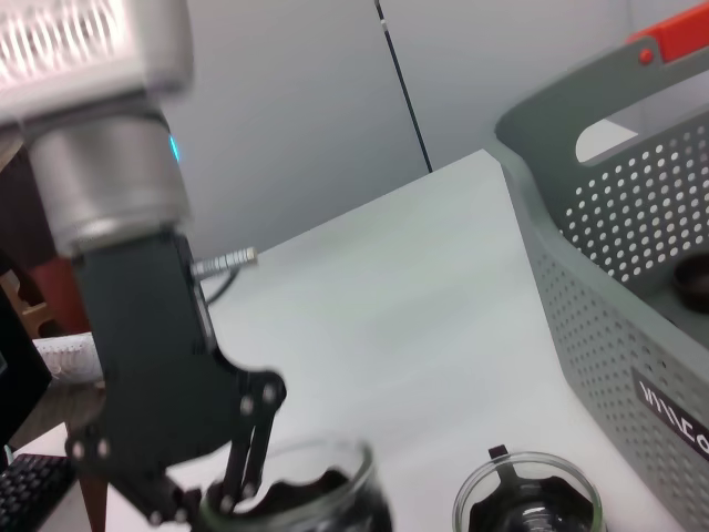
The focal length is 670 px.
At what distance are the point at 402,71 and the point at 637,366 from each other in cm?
60.6

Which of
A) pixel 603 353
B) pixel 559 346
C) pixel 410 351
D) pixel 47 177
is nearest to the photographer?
pixel 47 177

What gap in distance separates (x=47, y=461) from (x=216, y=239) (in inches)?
15.20

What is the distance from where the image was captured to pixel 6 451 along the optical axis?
39.40 inches

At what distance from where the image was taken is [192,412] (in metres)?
0.31

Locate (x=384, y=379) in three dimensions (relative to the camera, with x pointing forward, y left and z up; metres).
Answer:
(0.530, -0.019, -0.087)

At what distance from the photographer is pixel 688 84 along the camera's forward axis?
735 millimetres

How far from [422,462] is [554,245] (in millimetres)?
195

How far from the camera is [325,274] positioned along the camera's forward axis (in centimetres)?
68.9

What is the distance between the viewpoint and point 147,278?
0.988ft

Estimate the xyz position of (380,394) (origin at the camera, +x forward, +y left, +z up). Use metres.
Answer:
(0.518, -0.015, -0.096)

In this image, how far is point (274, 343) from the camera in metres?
0.62

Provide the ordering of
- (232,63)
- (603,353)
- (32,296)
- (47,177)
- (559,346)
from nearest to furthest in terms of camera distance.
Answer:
(47,177), (603,353), (559,346), (232,63), (32,296)

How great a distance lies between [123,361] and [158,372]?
0.053 feet

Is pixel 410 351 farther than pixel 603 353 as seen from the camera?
Yes

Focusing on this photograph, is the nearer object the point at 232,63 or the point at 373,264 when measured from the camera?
the point at 373,264

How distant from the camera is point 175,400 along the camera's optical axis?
1.011 feet

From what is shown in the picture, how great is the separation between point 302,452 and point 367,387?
0.234 ft

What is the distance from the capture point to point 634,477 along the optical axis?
1.272ft

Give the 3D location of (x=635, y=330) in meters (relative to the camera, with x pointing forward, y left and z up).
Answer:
(0.288, -0.116, -0.026)

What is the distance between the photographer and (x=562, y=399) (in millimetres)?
451

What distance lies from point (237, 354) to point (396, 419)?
0.20m
